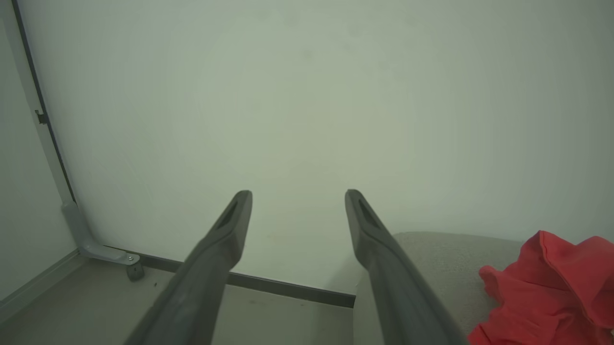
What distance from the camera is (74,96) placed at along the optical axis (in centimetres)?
56.3

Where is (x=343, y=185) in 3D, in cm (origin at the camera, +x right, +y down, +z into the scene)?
(8.0, -1.7, 52.4)

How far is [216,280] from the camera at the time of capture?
0.076 m

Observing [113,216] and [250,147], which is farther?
[113,216]

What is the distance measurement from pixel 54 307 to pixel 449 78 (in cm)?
110.1

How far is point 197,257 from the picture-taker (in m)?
0.075

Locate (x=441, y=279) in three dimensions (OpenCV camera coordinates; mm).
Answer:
(200, 129, 345)

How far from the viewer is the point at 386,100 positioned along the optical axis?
1.430ft

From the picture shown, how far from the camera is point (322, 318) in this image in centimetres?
64.6

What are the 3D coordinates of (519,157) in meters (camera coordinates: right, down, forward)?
(0.399, -0.066, 0.424)

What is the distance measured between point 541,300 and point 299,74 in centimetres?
46.9

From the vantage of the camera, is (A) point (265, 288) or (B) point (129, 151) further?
(A) point (265, 288)

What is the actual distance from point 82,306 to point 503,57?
1.125 m

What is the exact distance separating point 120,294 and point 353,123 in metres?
0.803

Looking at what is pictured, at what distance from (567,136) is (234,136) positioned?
64.3 cm

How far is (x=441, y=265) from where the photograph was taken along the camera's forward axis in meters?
0.369

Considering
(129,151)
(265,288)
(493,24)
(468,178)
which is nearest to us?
(493,24)

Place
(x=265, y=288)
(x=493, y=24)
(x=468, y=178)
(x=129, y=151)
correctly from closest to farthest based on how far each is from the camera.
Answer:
1. (x=493, y=24)
2. (x=468, y=178)
3. (x=129, y=151)
4. (x=265, y=288)

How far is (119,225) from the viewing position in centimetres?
72.1

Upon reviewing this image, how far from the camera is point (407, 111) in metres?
0.436

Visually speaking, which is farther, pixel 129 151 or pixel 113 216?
pixel 113 216

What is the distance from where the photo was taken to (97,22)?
0.478 m

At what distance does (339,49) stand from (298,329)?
2.164 ft
